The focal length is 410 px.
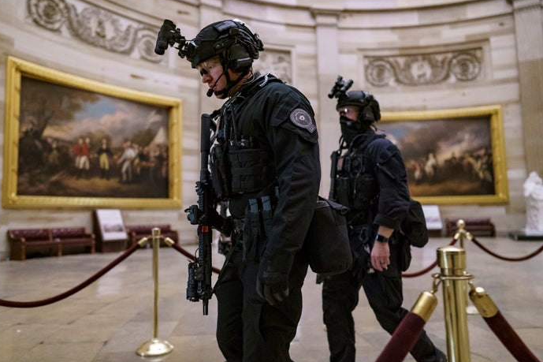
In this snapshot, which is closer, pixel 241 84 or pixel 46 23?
pixel 241 84

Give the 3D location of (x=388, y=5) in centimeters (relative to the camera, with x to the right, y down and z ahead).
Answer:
(465, -698, 1631)

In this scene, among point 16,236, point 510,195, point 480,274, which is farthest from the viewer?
point 510,195

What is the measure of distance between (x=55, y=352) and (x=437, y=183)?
573 inches

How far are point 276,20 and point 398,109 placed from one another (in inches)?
229

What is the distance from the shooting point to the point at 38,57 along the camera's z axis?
10469mm

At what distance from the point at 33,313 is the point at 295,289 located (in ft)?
13.9

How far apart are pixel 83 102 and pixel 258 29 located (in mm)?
7075

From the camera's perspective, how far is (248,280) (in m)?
1.90

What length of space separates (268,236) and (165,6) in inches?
536

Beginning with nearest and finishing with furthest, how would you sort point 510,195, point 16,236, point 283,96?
point 283,96, point 16,236, point 510,195

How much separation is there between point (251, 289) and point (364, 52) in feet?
52.4

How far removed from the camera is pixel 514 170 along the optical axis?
14.8 m

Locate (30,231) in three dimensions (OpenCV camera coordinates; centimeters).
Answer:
(-581, 122, 990)

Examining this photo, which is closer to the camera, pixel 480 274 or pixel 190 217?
pixel 190 217

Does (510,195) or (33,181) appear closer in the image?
(33,181)

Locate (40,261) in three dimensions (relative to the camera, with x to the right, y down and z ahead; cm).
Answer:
(-524, 182, 932)

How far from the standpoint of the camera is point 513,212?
1461cm

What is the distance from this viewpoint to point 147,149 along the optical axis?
12969 mm

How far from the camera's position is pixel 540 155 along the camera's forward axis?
14.3 m

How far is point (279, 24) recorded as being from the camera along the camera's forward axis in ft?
51.5

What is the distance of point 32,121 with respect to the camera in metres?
10.3

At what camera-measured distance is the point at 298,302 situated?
6.17ft
